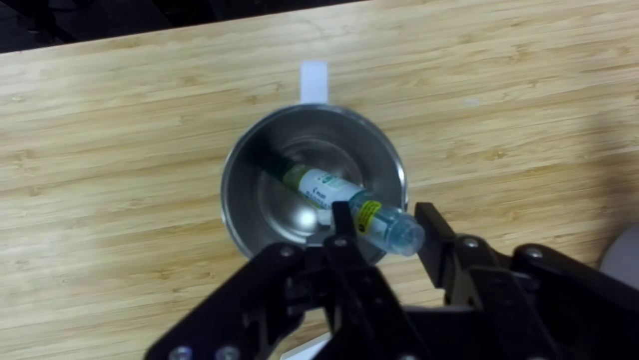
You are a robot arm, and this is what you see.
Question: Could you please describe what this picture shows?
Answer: A black gripper is over a metal mug with a white handle, and a marker-like tube with a label and a bluish-green end leans inside the mug on a wooden surface.

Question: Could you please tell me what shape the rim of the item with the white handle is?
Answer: Its rim is round.

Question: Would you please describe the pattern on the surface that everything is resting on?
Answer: It has a light wood-grain pattern with darker streaks.

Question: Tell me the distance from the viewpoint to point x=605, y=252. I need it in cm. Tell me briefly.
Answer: Point x=605, y=252 appears at a camera distance of 27.1cm.

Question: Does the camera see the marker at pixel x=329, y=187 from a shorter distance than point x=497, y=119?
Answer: yes

